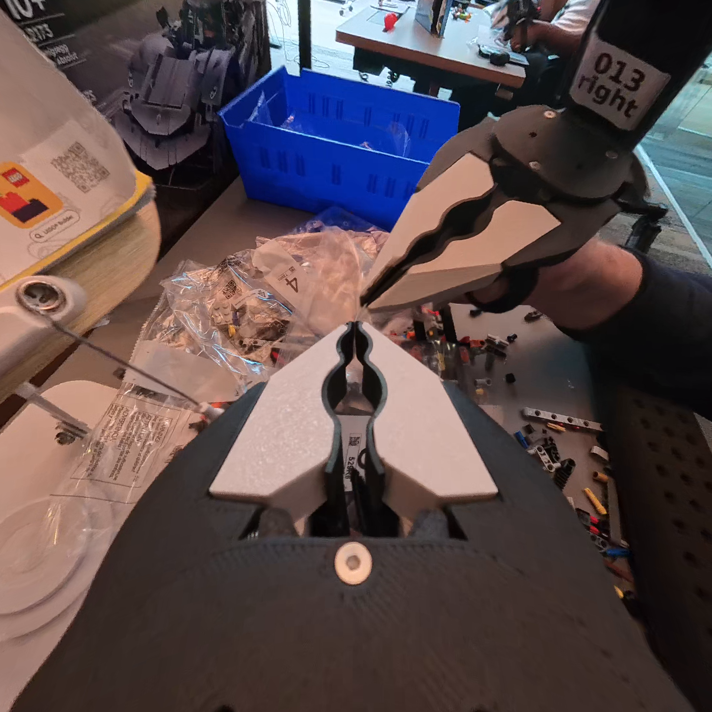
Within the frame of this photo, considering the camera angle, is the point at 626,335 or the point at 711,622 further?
the point at 626,335

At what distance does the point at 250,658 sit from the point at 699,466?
393 millimetres

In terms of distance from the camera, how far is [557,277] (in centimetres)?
21.6

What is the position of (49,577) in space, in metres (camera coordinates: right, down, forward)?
(-0.188, 0.136, 0.183)

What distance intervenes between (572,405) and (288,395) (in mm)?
329

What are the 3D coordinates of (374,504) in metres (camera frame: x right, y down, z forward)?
(0.014, 0.110, 0.220)

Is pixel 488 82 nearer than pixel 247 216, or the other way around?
pixel 247 216

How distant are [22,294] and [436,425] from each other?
0.430ft

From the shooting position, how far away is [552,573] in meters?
0.05

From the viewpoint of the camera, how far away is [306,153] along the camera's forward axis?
35.8 cm

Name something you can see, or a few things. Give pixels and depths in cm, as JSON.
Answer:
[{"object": "set box", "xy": [173, 77], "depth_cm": 30.6}, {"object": "blue bin", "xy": [339, 154], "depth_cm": 35.0}]

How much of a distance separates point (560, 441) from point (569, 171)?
237mm

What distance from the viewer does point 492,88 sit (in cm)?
129.3

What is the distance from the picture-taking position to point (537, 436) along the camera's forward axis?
0.905 feet

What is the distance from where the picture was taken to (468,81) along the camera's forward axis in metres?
1.20

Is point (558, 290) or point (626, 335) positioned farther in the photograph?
point (626, 335)

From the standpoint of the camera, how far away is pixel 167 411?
24.1 cm

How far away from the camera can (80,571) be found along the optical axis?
7.44 inches
